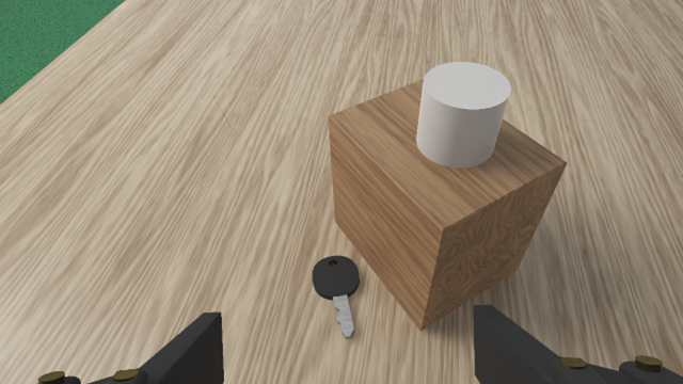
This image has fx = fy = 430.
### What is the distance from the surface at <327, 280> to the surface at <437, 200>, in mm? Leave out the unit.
76

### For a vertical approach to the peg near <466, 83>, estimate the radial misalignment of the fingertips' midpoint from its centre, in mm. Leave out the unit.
75

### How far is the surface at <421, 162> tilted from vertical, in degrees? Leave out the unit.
89

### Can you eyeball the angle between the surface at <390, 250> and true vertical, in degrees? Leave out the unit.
0

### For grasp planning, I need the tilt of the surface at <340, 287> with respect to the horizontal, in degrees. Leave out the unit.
0

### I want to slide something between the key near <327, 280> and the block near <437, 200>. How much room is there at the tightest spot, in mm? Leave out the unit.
6

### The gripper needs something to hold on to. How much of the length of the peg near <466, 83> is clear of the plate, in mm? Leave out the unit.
25

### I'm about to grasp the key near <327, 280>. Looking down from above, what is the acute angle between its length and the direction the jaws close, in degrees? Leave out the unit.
81

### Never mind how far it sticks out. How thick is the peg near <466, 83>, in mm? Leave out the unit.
28

